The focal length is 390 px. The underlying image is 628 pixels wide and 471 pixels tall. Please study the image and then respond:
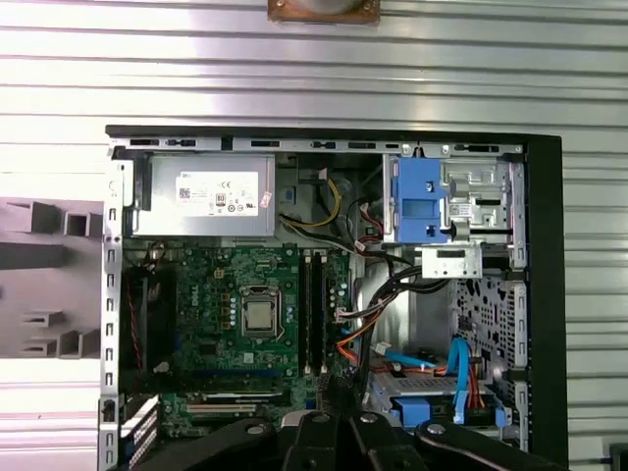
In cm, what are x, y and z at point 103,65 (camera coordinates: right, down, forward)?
(-28.3, -23.8, 52.0)

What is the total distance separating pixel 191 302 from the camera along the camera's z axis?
502mm

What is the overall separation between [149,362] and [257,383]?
15.2cm

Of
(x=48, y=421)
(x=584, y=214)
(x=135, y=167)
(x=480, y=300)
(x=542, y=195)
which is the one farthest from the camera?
(x=584, y=214)

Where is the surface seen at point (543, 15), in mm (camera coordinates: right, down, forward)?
(329, -322, 549)

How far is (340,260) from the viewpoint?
1.685 feet

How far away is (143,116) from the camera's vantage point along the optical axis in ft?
1.71

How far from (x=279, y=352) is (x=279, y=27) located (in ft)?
1.44

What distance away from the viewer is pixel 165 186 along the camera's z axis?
1.198 ft

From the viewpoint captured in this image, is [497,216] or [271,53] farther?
[271,53]

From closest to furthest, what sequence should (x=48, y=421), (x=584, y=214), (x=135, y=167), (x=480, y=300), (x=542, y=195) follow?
1. (x=135, y=167)
2. (x=542, y=195)
3. (x=480, y=300)
4. (x=48, y=421)
5. (x=584, y=214)

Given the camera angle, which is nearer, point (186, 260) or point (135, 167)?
point (135, 167)

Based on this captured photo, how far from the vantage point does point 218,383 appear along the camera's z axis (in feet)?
1.51

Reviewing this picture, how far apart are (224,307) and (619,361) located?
0.54 metres

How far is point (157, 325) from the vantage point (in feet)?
1.31

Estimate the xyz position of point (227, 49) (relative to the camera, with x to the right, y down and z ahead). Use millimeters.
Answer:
(-117, -262, 529)

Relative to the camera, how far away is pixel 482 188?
1.241 feet

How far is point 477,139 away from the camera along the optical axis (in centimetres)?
37.2

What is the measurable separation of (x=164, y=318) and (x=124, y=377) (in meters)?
0.07

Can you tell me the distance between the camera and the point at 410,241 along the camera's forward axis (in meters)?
0.37

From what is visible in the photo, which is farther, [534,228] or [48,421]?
[48,421]

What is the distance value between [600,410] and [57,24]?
35.52 inches

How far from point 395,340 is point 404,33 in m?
0.43
